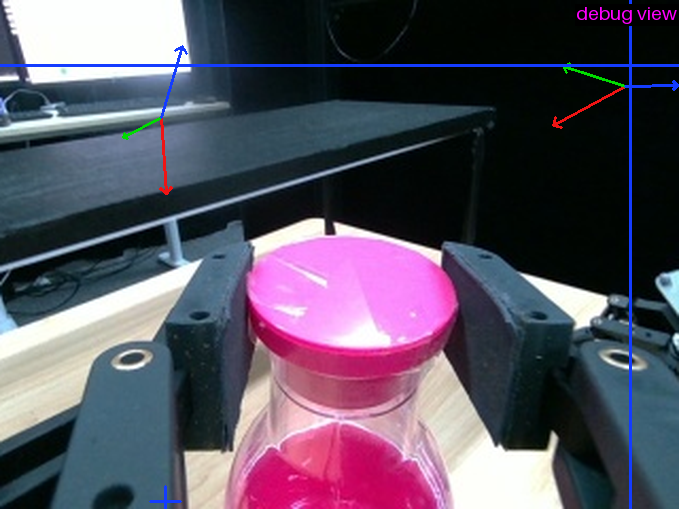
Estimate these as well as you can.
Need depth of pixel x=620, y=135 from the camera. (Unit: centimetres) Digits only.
113.1
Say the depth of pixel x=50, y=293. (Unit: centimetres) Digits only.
192.2
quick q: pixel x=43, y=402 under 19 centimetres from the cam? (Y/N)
N
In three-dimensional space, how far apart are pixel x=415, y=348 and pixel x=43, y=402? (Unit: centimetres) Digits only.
43.3
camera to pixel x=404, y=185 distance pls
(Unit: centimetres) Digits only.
152.4
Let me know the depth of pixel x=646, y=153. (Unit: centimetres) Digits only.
111.1
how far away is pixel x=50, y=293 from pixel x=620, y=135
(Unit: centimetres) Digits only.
213.6
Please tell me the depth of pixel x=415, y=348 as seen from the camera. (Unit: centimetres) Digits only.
7.3
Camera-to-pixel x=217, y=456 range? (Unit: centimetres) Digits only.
33.7
